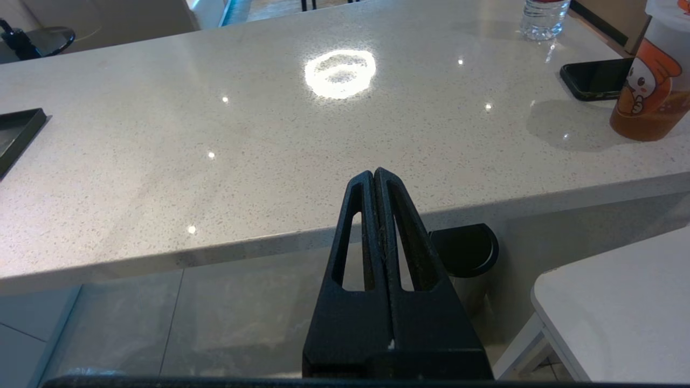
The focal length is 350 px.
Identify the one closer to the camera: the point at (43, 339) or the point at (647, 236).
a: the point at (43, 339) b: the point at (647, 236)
b
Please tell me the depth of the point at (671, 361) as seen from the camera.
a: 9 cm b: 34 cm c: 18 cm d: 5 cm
b
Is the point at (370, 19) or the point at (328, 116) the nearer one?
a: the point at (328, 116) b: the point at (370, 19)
a
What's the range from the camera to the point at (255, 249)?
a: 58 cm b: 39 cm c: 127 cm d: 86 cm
b
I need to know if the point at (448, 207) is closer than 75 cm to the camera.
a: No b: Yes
b
